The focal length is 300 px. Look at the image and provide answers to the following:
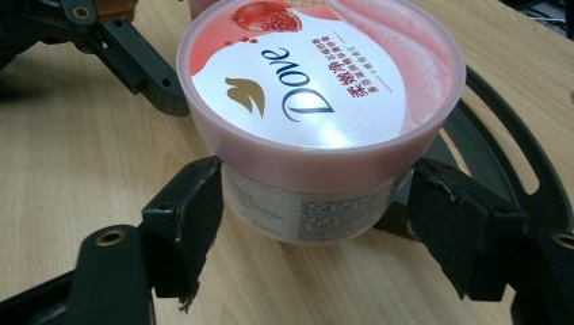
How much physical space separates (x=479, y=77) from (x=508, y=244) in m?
0.231

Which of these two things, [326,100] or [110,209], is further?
[110,209]

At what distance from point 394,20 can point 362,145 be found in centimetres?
5.1

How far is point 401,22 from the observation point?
9.2 centimetres

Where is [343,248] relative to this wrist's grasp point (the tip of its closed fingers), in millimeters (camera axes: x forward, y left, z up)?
(85, -29, -51)

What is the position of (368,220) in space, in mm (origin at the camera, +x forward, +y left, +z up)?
(100, -28, -20)

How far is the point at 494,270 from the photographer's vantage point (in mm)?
67

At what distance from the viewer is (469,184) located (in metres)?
0.075

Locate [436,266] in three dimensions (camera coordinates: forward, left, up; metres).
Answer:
(0.192, -0.098, -0.068)

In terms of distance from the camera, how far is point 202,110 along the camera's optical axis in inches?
2.96

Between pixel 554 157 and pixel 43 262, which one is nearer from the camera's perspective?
pixel 43 262

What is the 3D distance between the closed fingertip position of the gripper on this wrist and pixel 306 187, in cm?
3.6

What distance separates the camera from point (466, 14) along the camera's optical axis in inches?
15.17

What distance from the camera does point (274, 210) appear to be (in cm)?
9.1

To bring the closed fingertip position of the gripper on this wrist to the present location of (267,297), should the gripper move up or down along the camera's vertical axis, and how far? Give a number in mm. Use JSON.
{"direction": "down", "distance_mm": 76}

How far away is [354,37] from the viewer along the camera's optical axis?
0.299 feet

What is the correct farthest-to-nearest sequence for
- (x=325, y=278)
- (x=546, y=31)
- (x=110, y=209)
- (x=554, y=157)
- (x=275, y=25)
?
(x=546, y=31) → (x=554, y=157) → (x=110, y=209) → (x=325, y=278) → (x=275, y=25)

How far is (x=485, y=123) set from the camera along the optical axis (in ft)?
0.881

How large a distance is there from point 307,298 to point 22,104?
302mm

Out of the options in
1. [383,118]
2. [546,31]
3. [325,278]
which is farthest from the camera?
[546,31]

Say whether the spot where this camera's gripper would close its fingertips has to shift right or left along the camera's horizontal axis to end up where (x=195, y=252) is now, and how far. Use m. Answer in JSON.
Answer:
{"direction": "left", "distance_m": 0.031}

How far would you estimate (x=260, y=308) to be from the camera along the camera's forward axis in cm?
17.5

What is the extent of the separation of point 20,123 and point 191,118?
0.147m

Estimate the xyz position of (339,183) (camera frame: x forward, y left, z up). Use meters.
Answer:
(0.075, -0.013, -0.005)

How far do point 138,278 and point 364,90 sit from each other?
66 millimetres

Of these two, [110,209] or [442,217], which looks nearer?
[442,217]
